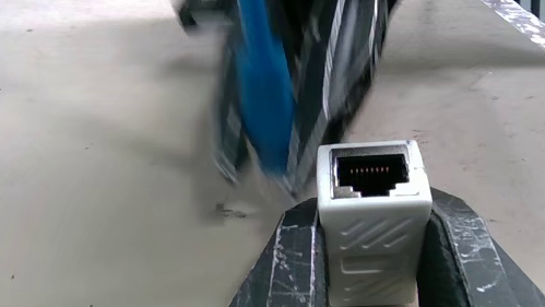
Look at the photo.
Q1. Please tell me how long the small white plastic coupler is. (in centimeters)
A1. around 3.5 centimeters

